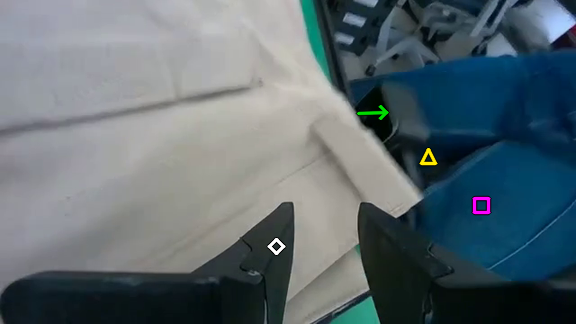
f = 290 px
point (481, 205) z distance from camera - 0.406 metres.
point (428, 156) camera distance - 0.536 metres.
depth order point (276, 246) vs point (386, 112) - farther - Point (386, 112).
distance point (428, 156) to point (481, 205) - 0.150 metres.
